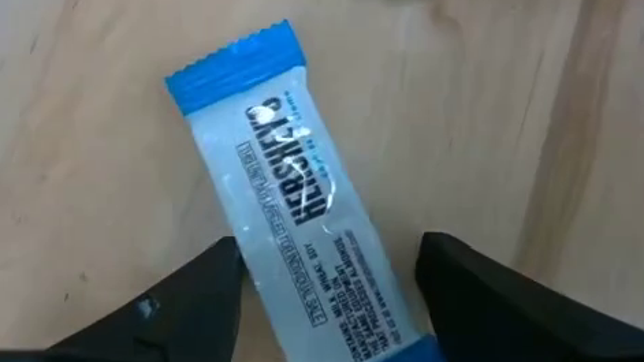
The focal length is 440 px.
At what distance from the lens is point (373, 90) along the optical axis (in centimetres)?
11.2

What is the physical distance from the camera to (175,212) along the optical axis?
108mm

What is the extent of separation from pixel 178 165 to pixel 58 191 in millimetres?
31

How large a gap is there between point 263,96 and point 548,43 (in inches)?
2.85

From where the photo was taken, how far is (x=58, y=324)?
0.341 feet

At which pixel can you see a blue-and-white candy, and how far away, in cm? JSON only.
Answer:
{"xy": [302, 220], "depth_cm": 10.0}

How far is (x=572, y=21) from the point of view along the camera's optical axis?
0.114m

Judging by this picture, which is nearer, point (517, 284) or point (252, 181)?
point (517, 284)

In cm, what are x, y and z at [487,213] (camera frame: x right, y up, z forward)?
(3.9, -0.8, 10.7)

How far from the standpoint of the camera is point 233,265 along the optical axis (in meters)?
0.089

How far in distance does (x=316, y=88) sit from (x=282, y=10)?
0.023 meters

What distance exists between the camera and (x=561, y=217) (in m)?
0.107

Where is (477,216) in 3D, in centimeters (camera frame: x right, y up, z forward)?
(3.7, -0.8, 10.7)

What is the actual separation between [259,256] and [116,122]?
0.168ft

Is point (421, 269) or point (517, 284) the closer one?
point (517, 284)

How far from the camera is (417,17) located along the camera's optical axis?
115 mm

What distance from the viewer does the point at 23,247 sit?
0.350 feet
